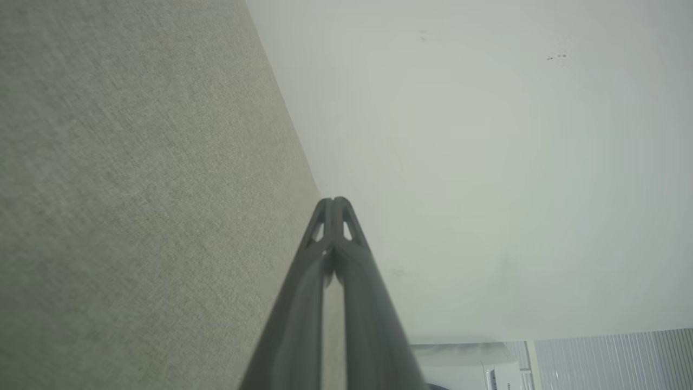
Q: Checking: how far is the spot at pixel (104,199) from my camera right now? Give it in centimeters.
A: Looks like 13.3 centimeters.
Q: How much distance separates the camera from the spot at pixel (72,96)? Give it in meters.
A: Roughly 0.124 meters from the viewpoint.
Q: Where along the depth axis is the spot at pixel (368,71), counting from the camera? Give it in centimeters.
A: The spot at pixel (368,71) sits about 56.9 centimeters away.
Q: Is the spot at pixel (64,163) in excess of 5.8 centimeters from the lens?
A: Yes.
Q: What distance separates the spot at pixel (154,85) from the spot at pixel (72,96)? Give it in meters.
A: roughly 0.054 meters
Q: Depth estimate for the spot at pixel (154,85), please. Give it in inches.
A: It's roughly 6.8 inches from the lens.
